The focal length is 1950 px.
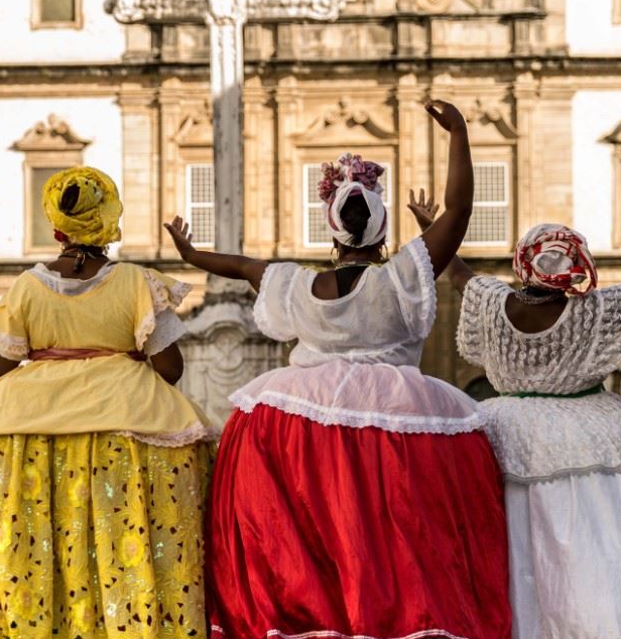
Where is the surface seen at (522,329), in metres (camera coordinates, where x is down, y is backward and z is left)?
(0.03, -6.32, -0.69)

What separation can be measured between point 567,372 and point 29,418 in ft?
5.62

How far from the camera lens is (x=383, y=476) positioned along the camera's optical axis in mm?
5856

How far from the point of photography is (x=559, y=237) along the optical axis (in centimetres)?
622

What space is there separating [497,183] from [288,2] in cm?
1799

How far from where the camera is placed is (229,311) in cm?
2367

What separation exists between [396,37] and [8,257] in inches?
376

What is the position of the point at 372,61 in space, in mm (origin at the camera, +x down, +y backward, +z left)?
(-5445, -41209, -1310)

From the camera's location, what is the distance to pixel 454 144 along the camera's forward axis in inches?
239

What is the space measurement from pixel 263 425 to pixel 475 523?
0.71m

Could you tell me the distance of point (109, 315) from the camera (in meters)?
6.28

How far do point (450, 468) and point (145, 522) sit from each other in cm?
95

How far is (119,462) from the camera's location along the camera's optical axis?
6.08 metres

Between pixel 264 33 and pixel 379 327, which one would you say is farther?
pixel 264 33

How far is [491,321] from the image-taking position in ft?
20.9

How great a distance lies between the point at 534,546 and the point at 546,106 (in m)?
36.0

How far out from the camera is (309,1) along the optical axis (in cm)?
2405

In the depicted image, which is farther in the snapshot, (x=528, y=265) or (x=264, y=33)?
(x=264, y=33)

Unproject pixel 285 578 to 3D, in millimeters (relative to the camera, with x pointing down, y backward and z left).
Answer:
(766, -5805, 73)

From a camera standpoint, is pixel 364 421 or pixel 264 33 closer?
pixel 364 421

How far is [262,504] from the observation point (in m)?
5.89
